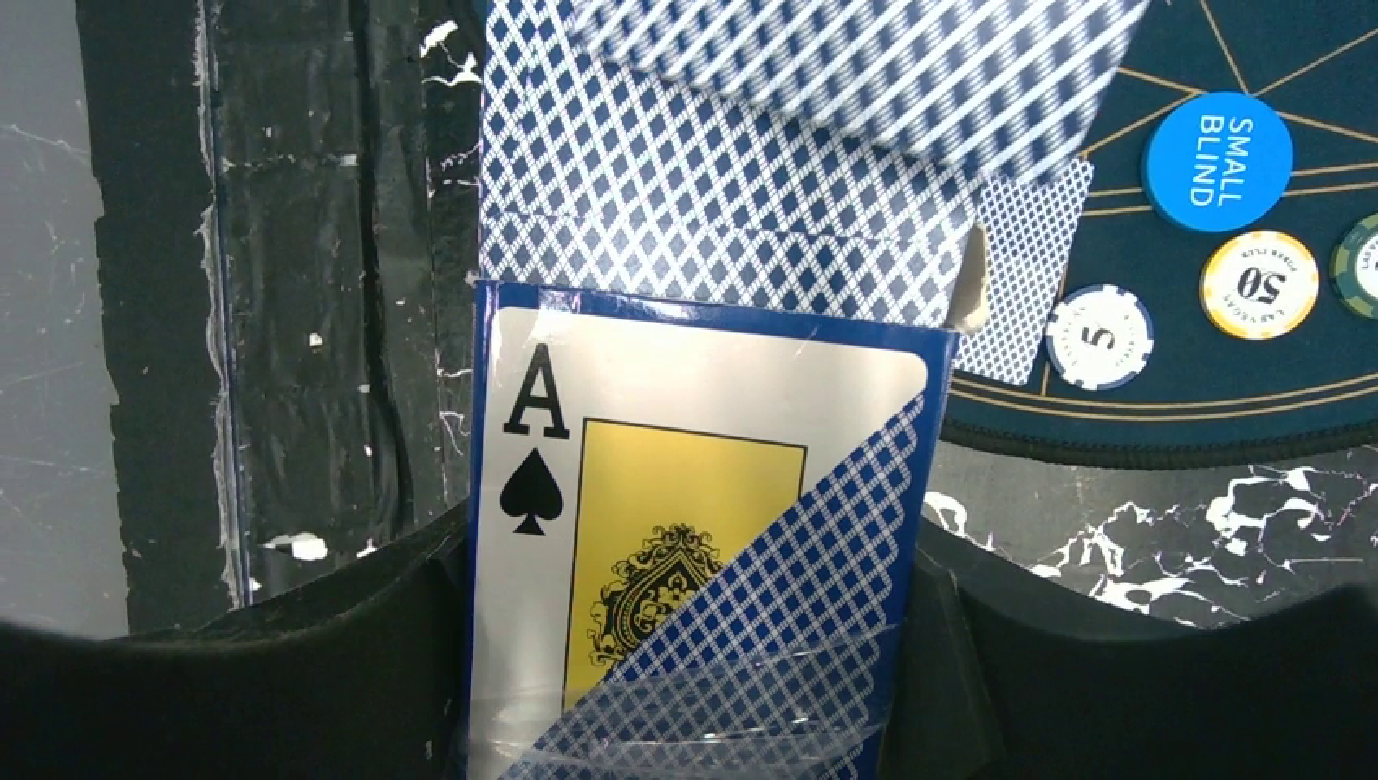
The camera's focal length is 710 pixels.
[request] What's the range from the camera to the card box at (701, 488), in centimetres?
[reply] Roughly 9.7 centimetres from the viewpoint.
[request] I'd like to know the width of the blue small-blind disc at (1216, 158). I need it in centimetres.
[reply] Something like 5.2 centimetres.
[request] Give me the direct distance from the card box at (701, 488) to the blue small-blind disc at (1216, 158). I need it in centimetres.
[reply] About 26.7 centimetres.
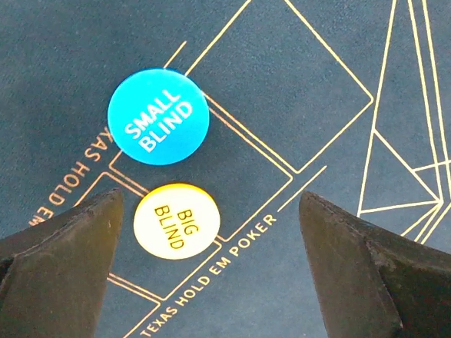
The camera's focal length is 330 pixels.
[request] What's the range from the camera to the blue disc at (158, 116), in centimetres?
[reply] Roughly 16.6 centimetres from the viewpoint.
[request] I'd like to know the width of the yellow disc at (177, 221). I need it in centimetres.
[reply] Something like 5.0 centimetres.
[request] Give me the direct distance from the yellow disc at (177, 221) to the blue disc at (158, 116). I need it in centimetres.
[reply] About 6.4 centimetres.
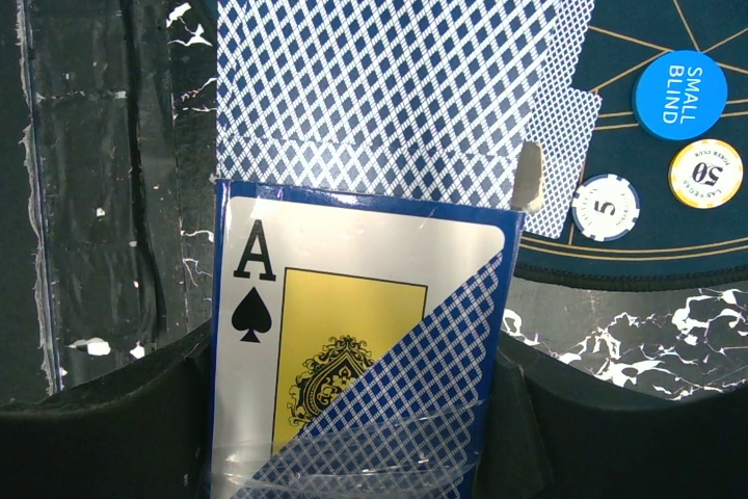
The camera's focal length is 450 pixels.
[request] What's the range from the camera to the cellophane-wrapped card pack at (348, 303), in centimetres?
[reply] Roughly 9.7 centimetres from the viewpoint.
[request] I'd like to know the width of the blue SMALL BLIND disc at (680, 94). I need it in centimetres.
[reply] Something like 5.2 centimetres.
[request] Give me the direct distance from the blue SMALL BLIND disc at (680, 94) to the cellophane-wrapped card pack at (348, 303). I need it in centimetres.
[reply] About 26.7 centimetres.
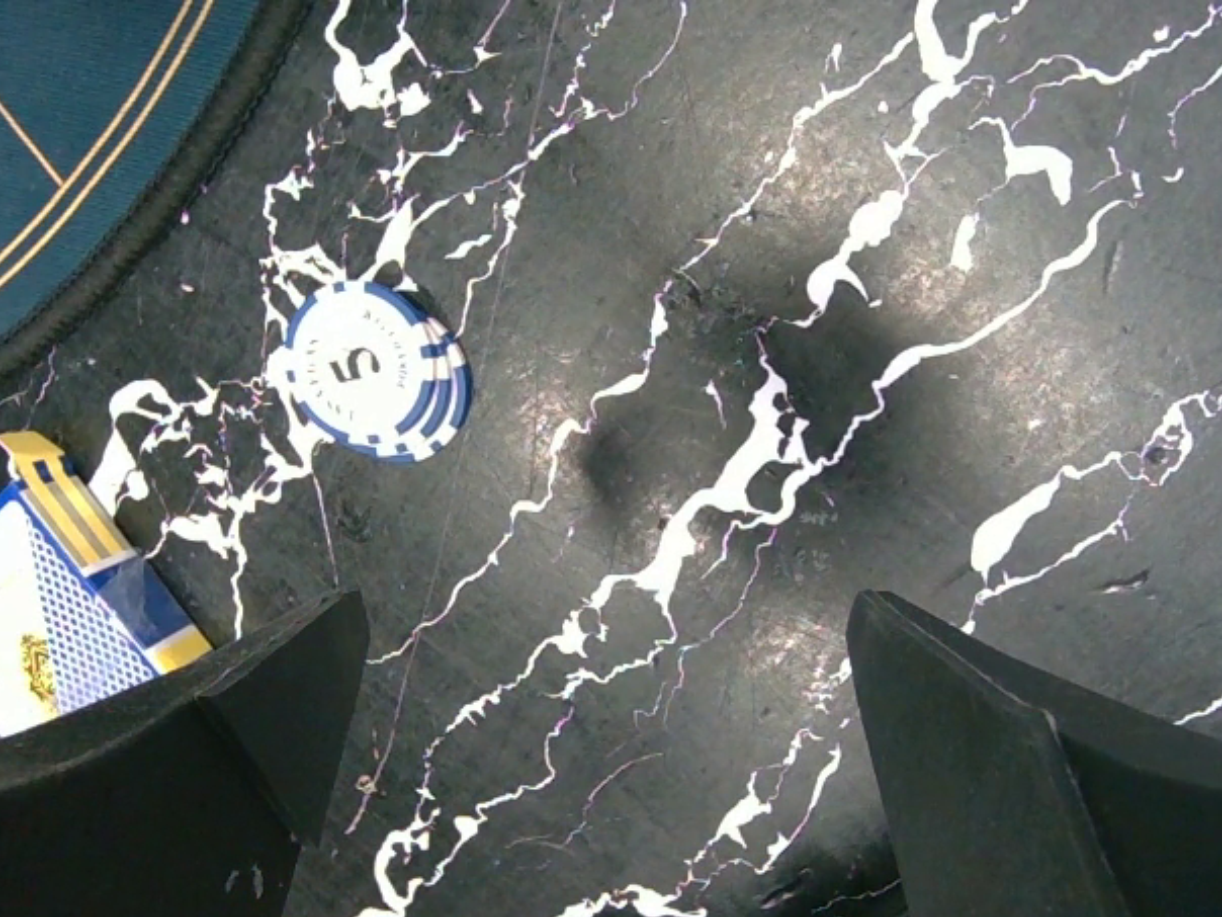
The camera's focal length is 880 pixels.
[request] What's the range from the camera to the blue-white chip at (371, 369), in centimetres?
[reply] Roughly 21.3 centimetres from the viewpoint.
[request] I'd like to know the width of the blue-white chip at (371, 369). I need it in centimetres.
[reply] Something like 4.2 centimetres.
